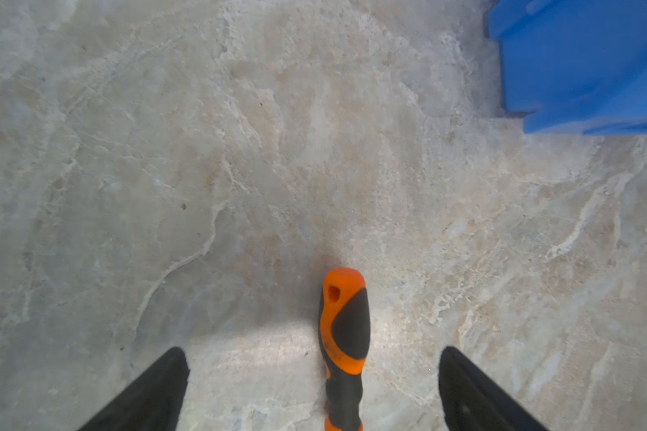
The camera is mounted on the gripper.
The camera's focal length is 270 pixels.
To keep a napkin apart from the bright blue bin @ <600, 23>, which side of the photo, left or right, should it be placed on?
Left.
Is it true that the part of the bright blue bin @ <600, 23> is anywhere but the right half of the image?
No.
